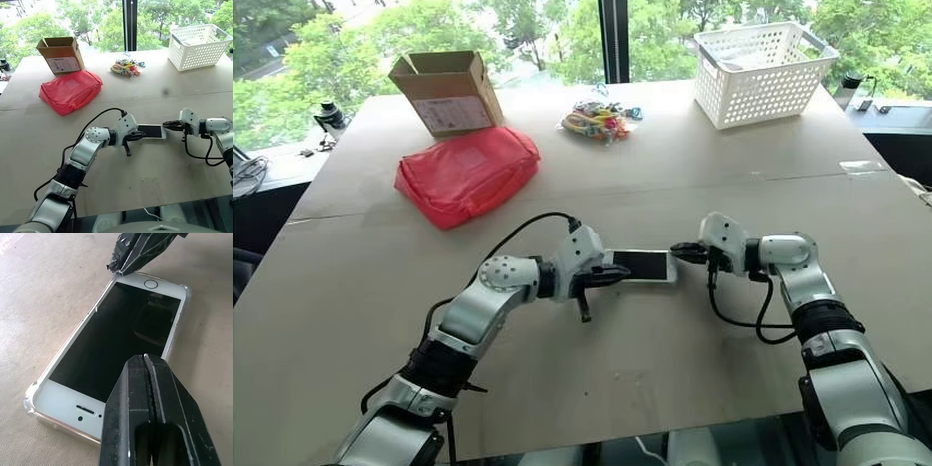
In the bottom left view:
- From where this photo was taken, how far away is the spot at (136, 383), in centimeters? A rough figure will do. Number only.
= 7
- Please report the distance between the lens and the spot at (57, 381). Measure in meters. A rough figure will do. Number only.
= 0.11
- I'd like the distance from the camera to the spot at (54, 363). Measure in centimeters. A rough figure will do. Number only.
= 12
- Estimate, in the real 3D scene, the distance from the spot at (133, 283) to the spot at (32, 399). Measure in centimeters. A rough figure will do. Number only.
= 11
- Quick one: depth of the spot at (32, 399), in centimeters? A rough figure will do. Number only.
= 11
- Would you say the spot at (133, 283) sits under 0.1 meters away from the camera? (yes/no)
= No.
